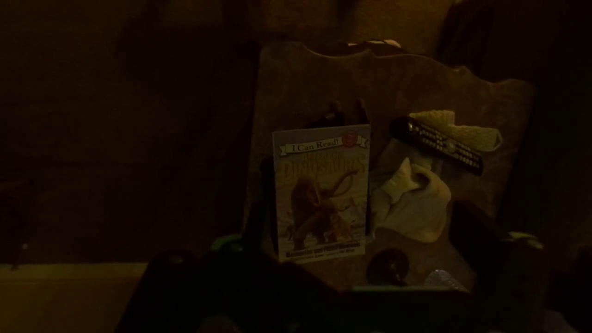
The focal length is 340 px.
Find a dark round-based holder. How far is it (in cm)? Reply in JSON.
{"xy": [388, 267], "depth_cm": 67.7}
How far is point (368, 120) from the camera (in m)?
0.536
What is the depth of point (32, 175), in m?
0.993
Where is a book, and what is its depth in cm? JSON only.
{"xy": [323, 194], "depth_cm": 53.7}
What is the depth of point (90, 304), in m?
1.079
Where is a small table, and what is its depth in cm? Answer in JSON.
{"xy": [300, 78], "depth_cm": 50.6}
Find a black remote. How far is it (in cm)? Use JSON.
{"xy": [440, 143], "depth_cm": 56.7}
